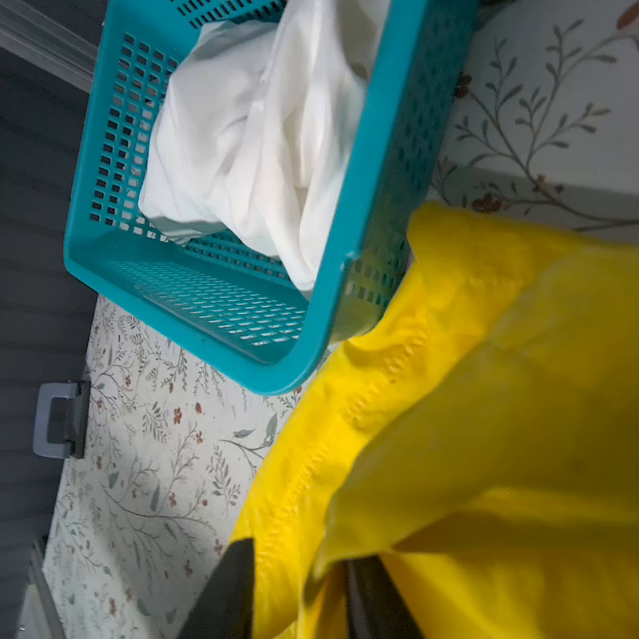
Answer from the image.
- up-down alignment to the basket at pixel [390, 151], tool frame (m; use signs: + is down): -0.082
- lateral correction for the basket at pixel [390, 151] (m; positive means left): -0.029
